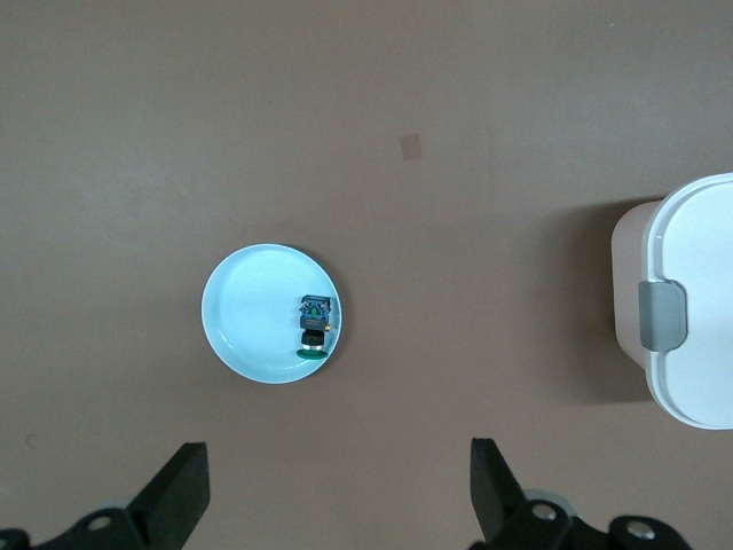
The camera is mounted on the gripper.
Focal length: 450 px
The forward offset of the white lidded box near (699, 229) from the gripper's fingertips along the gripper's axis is 23 cm.
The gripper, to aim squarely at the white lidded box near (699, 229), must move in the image up.
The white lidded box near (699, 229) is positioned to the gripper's right.
